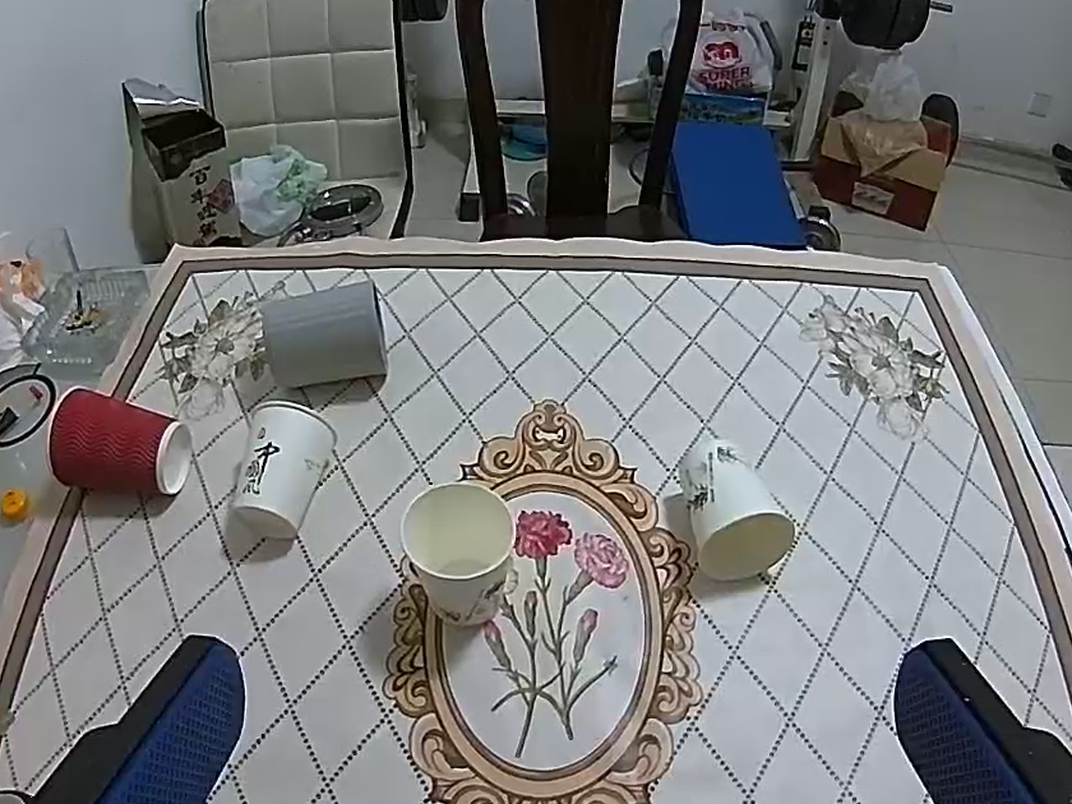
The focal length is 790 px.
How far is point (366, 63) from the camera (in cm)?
134.6
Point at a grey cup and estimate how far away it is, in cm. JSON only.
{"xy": [324, 338], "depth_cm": 63.6}
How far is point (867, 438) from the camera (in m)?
0.662
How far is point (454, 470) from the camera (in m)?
0.625
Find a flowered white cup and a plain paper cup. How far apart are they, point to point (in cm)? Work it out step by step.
Flowered white cup: pixel (731, 511), depth ~ 52.7 cm
Plain paper cup: pixel (458, 549), depth ~ 49.3 cm
Gap in the image plane ~ 18.2 cm
Depth gap = 52.7 - 49.3 = 3.4 cm
Total distance = sqrt(gap in the image plane**2 + depth gap**2) = sqrt(18.2**2 + 3.4**2) = 18.5 cm
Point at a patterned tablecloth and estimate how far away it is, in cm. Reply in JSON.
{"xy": [701, 369], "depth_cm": 71.2}
